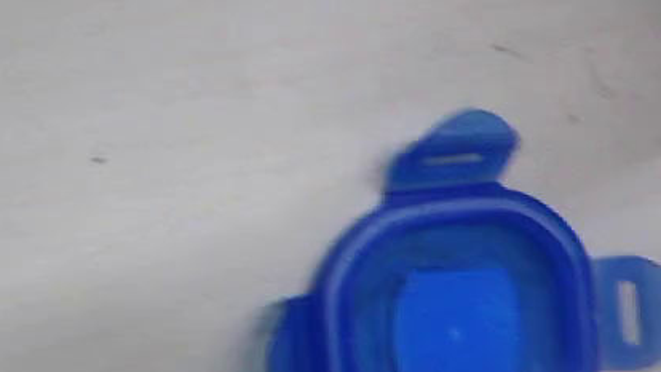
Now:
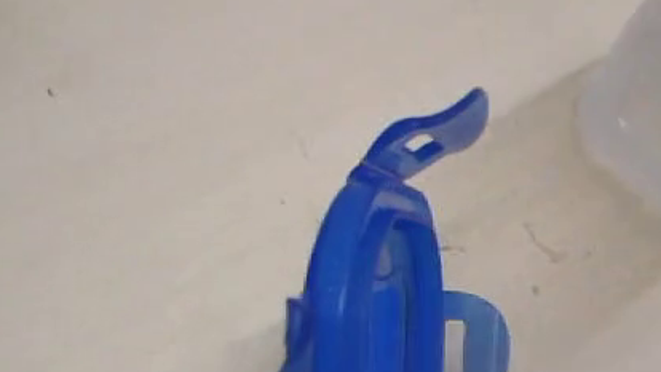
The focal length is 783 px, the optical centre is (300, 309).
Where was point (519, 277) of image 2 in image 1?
[566, 103]
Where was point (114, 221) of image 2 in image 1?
out of view
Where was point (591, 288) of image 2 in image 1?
[632, 133]
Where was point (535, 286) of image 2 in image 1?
[579, 117]
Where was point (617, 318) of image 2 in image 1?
[646, 170]
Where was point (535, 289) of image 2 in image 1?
[578, 120]
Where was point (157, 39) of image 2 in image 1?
out of view
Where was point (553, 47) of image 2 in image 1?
out of view
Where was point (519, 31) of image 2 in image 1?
out of view
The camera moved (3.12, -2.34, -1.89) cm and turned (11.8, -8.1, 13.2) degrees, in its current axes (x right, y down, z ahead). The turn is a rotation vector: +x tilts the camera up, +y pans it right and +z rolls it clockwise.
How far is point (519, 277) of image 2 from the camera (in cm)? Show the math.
Same point in image 1: (566, 103)
Lens distortion: small
Corrected for the turn = (566, 103) rotated by (-11.8, 8.1, -13.2) degrees = (644, 193)
Parallax in x = 644 - 519 = 125 px
Pixels from centre = 644 - 300 = 344 px
Depth = (focal length * move right - pixels from centre * move ahead) / parallax = (783 * 3.12 - 344 * (-1.89)) / 125 = (2442.96 - (-650.16)) / 125 = 3093.12 / 125 = 24.7 cm
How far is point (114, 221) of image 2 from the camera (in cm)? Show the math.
Same point in image 1: out of view, so can't triangulate
Estimated depth: about 25.0 cm
